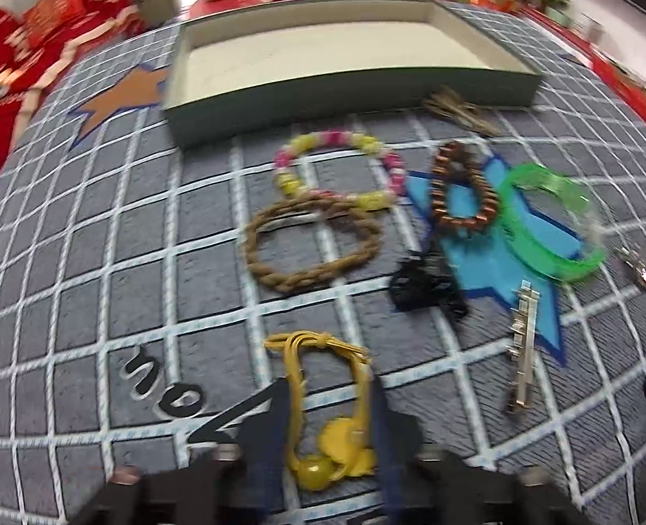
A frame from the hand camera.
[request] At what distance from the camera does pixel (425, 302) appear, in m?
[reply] Estimated at 0.159m.
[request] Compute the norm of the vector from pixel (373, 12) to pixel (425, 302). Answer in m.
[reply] roughly 0.363m
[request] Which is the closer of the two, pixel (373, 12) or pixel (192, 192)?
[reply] Pixel (192, 192) is nearer the lens.
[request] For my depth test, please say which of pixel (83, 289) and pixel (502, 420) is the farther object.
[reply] Pixel (83, 289) is more distant.
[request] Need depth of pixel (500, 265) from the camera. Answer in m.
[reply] Roughly 0.170m from the viewpoint.
